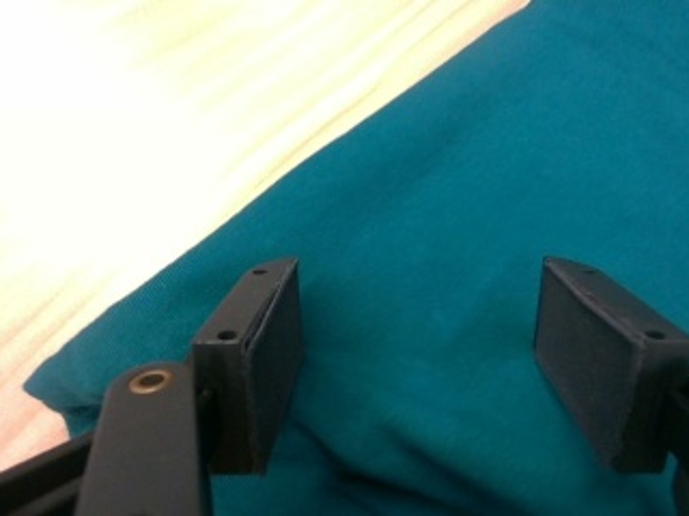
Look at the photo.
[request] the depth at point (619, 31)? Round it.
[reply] about 16 centimetres
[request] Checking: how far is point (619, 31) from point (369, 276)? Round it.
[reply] about 13 centimetres
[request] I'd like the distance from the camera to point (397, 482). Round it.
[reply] about 9 centimetres
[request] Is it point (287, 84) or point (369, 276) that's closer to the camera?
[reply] point (369, 276)
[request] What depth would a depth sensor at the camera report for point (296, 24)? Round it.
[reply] about 19 centimetres
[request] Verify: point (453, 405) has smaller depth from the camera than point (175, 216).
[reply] yes
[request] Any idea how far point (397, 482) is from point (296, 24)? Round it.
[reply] about 18 centimetres
